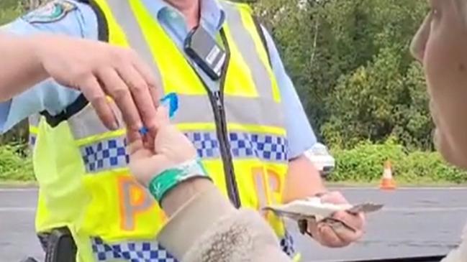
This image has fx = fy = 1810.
Operator: Teleop here, how wide is the reflective silver stripe @ (x=191, y=113) so I can set the jaws?
Robot: 5 cm.
Operator: open gripper how much for the blue and white checkered band @ (x=201, y=142)?
Robot: 5 cm.
